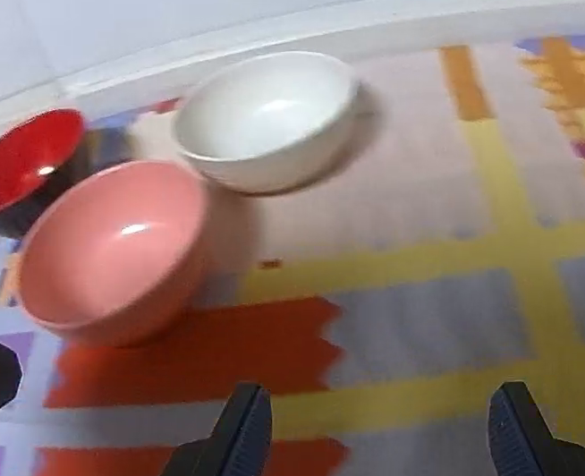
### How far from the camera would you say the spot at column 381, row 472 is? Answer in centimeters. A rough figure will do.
About 23 cm.

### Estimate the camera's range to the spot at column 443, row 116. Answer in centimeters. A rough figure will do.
39 cm, roughly.

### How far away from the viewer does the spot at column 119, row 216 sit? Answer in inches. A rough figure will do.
It's about 14 in away.

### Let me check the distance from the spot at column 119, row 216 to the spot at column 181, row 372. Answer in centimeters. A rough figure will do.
I get 12 cm.

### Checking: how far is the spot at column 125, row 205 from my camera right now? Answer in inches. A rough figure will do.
About 14 in from the camera.

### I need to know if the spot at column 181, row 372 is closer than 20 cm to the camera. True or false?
false

